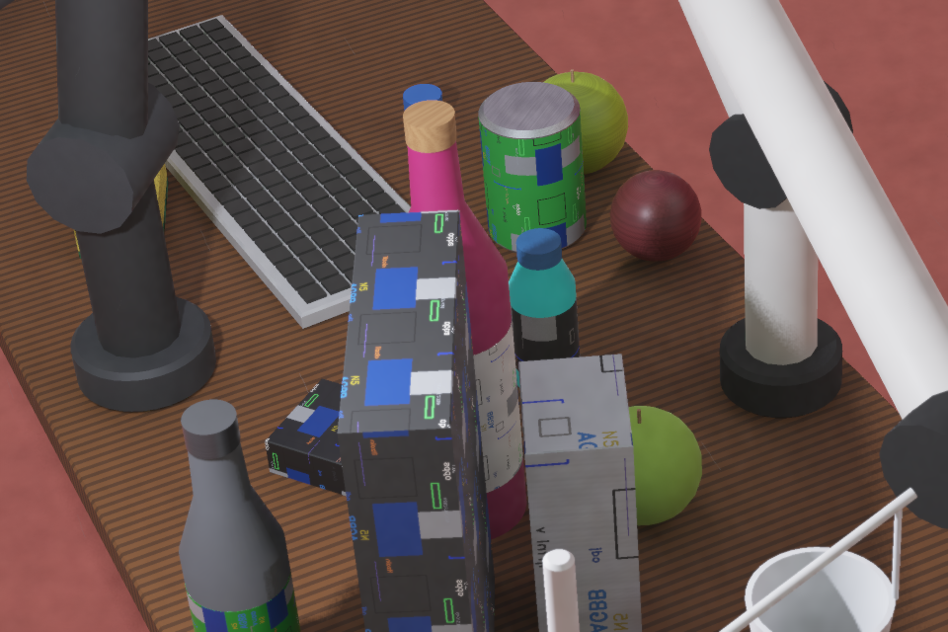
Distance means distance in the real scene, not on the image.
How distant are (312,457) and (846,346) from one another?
4.025 feet

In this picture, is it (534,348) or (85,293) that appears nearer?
(534,348)

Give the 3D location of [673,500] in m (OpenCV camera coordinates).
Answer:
(0.125, 0.115, 1.513)

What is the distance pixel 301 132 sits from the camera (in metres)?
1.927

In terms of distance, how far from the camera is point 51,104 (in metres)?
2.019

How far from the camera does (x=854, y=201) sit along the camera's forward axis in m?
1.312

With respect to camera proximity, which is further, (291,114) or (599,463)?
(291,114)

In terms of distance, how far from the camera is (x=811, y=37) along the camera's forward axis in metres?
3.229

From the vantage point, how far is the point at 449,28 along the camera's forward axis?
206.9 centimetres

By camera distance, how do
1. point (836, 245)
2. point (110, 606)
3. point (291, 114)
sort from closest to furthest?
point (836, 245)
point (291, 114)
point (110, 606)

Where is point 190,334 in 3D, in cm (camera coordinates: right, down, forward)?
(-19.8, 1.3, 168.9)

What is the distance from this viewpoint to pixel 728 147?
151.9cm

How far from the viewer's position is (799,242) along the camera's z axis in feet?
5.099

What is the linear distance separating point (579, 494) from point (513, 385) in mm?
150

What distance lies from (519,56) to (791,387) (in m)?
0.526

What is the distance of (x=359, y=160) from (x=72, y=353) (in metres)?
0.314

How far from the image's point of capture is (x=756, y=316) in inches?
62.90
